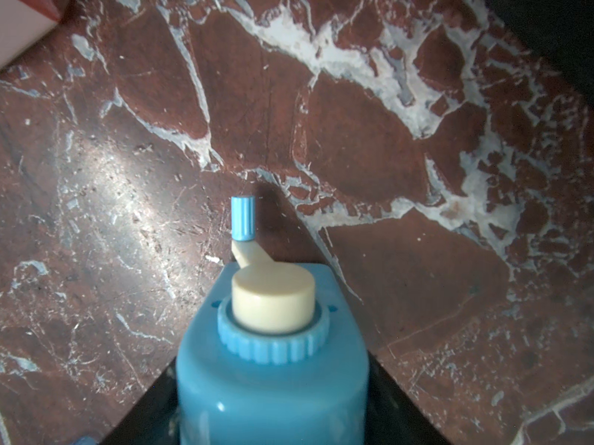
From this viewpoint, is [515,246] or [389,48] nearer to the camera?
[389,48]

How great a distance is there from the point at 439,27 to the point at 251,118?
0.094 metres

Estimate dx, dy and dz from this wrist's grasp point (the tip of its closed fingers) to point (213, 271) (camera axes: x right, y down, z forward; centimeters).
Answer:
(-3.8, -2.4, 4.1)

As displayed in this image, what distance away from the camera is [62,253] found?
0.426 feet

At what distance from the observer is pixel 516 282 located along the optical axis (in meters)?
0.148

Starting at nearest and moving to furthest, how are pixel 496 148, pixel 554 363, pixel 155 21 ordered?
pixel 155 21
pixel 496 148
pixel 554 363

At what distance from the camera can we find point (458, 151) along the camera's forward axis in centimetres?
13.2

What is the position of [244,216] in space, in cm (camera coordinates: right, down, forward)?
(-2.5, -0.3, 11.7)

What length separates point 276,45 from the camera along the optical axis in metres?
0.118

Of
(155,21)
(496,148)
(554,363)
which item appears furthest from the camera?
(554,363)

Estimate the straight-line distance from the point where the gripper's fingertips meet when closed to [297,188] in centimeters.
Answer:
7.5

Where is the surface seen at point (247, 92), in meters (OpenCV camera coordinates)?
(-0.025, -0.060, 0.121)

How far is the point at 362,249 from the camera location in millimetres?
139

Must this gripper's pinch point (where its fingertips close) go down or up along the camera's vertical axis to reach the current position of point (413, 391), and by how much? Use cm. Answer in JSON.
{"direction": "down", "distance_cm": 4.4}

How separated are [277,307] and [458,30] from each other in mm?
141

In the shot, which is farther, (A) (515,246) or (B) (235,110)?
(A) (515,246)

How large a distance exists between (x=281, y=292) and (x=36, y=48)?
0.541 ft

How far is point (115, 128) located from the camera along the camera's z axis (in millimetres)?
120

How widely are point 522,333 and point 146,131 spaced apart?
0.750 feet

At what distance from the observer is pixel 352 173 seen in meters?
0.131

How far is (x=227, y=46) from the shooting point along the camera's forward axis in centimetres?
11.6

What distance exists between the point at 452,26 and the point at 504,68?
3.1 centimetres

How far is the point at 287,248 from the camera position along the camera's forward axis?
137 mm

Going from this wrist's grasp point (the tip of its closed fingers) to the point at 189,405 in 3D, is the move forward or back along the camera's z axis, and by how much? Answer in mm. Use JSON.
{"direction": "back", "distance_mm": 35}

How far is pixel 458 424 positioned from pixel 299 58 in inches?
8.44

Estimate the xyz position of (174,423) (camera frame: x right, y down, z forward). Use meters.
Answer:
(-0.035, 0.053, 0.068)
